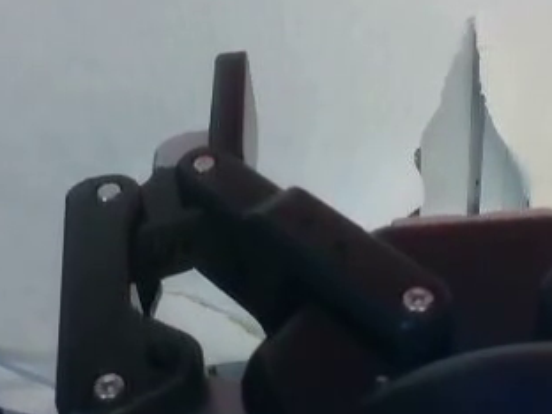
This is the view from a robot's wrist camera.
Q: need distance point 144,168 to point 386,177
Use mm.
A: 160
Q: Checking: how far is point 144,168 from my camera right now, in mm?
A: 712
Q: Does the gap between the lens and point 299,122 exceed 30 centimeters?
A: Yes.
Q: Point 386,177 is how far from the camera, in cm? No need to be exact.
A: 70
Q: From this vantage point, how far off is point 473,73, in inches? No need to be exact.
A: 25
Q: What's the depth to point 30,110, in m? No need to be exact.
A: 0.69
